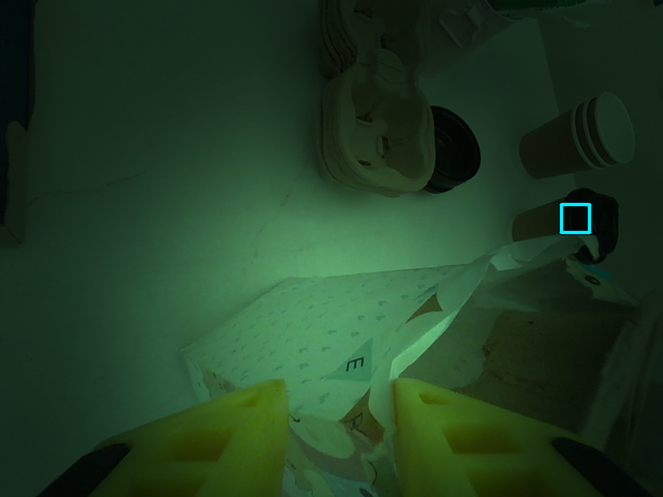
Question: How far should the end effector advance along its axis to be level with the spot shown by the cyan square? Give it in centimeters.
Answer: 34.8

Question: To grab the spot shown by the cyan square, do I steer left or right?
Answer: right

